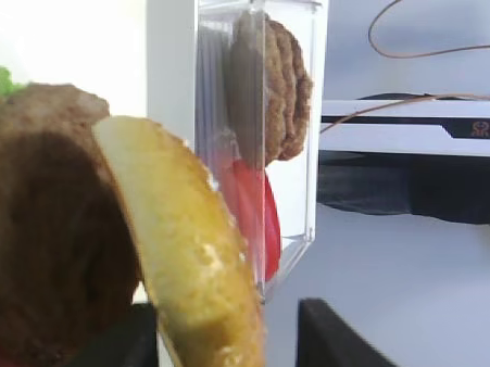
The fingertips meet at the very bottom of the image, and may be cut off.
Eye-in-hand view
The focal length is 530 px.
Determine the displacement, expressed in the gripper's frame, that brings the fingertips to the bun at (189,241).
left by 0.8cm / up by 2.6cm / forward by 0.7cm
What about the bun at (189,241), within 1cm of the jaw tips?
no
